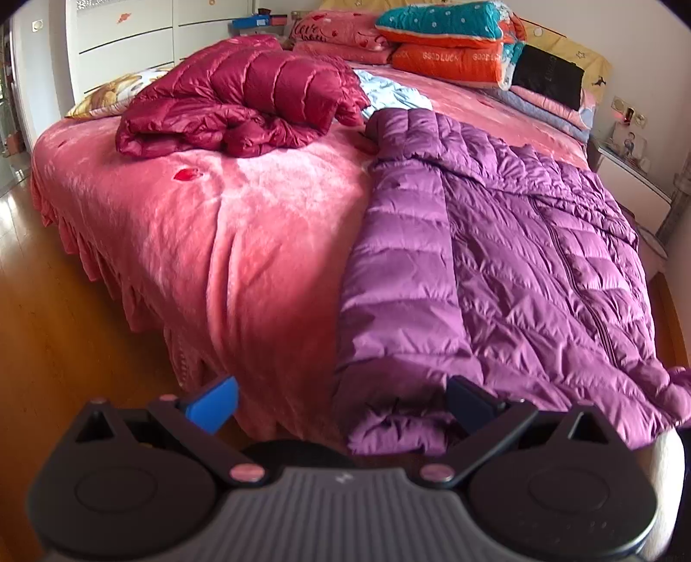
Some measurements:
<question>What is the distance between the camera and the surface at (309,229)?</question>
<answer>12.0 in</answer>
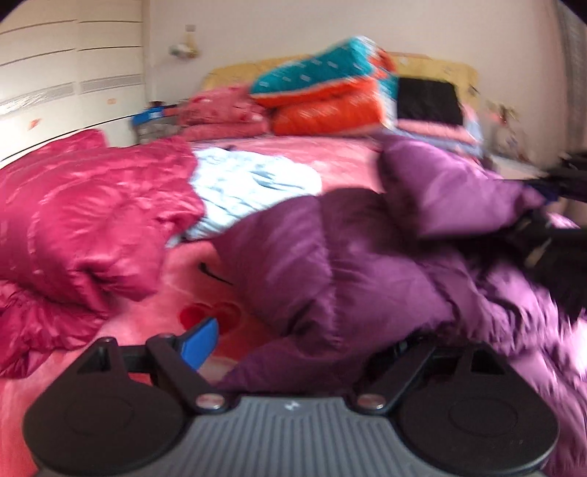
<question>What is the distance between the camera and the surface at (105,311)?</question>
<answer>6.4 in</answer>
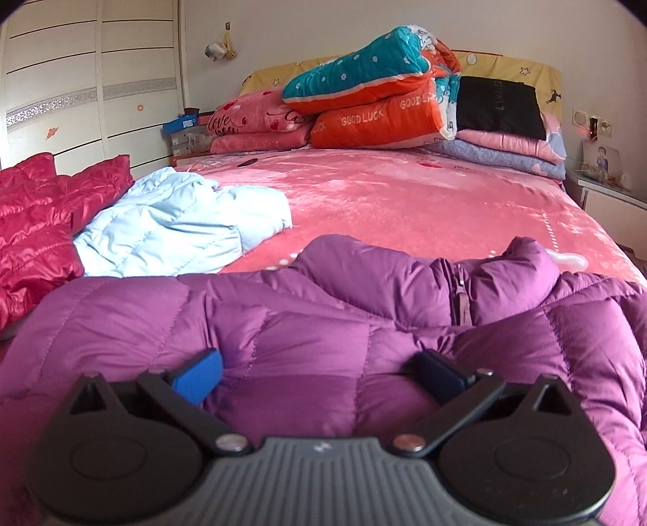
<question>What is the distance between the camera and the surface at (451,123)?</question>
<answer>34.4 in</answer>
